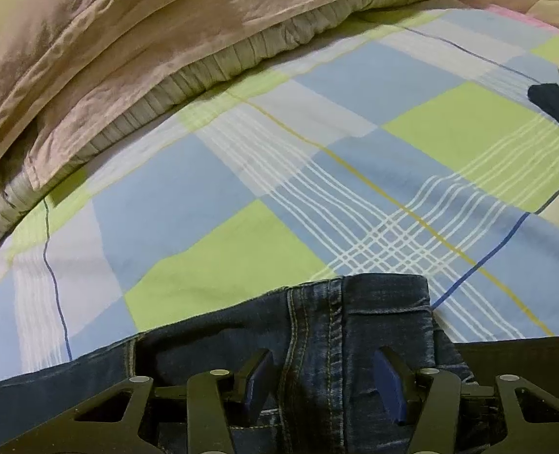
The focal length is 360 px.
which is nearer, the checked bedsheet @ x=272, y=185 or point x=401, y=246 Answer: Point x=401, y=246
